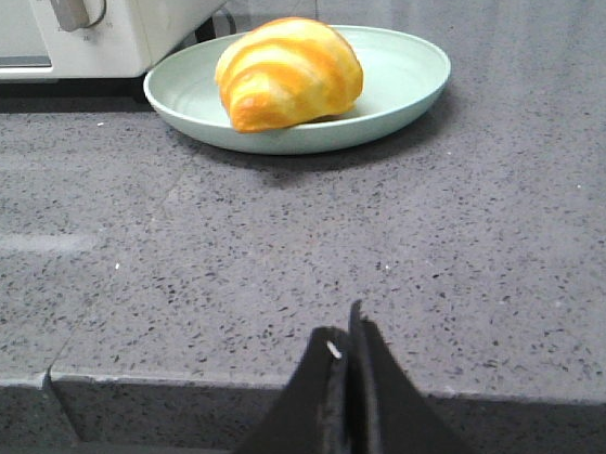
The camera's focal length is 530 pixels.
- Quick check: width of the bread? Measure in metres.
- 0.08 m
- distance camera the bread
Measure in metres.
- 0.26 m
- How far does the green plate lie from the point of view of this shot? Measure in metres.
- 0.38 m
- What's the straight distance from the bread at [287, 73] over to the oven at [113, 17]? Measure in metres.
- 0.14 m
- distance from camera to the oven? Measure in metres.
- 0.33 m
